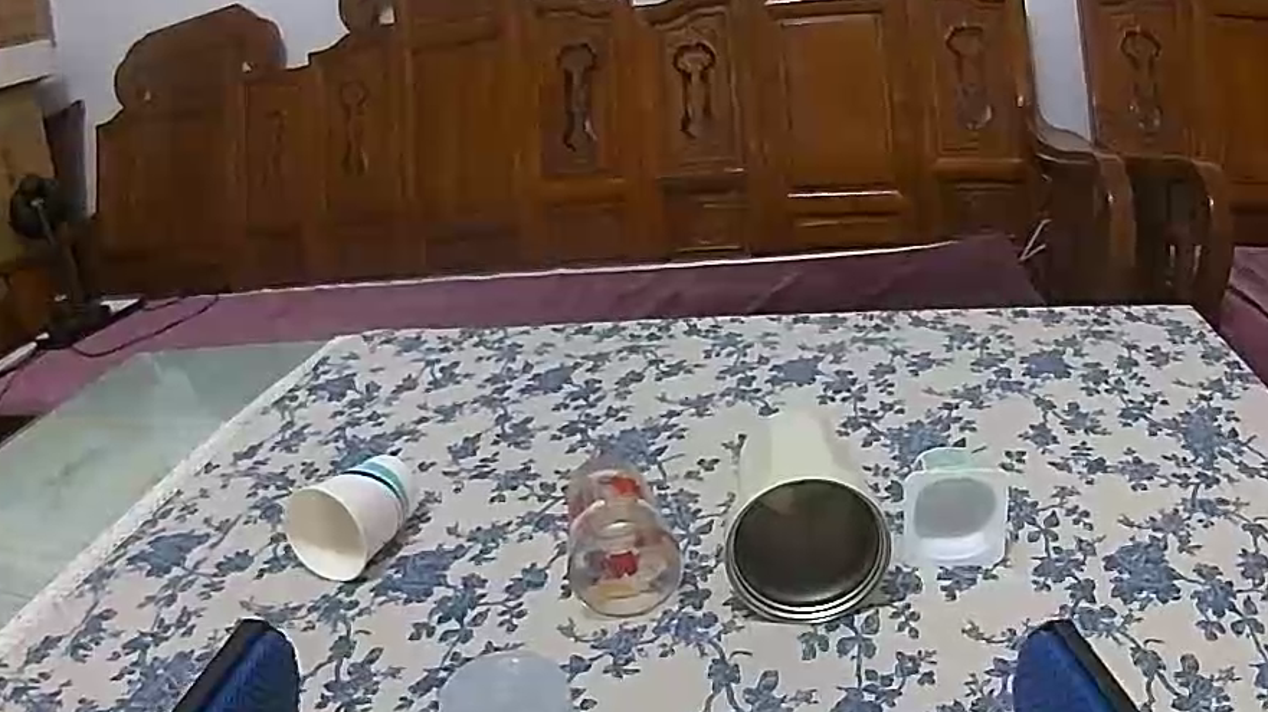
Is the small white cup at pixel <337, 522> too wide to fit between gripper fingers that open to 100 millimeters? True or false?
false
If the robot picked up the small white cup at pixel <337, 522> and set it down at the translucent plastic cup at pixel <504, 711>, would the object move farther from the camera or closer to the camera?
closer
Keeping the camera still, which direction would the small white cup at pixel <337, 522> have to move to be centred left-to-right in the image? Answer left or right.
right
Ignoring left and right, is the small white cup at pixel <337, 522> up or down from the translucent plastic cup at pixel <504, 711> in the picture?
up
